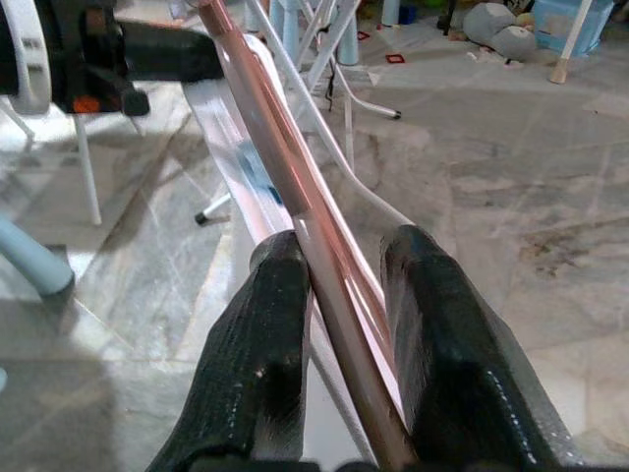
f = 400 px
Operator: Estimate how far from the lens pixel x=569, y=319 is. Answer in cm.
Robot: approximately 92.7 cm
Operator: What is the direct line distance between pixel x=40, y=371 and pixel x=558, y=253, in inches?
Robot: approximately 50.2 in
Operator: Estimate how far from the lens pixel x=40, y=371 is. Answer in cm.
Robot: approximately 86.6 cm
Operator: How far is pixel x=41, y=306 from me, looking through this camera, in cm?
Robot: approximately 96.4 cm
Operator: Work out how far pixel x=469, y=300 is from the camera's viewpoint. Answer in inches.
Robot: approximately 2.6 in
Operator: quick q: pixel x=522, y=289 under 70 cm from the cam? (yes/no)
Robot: no
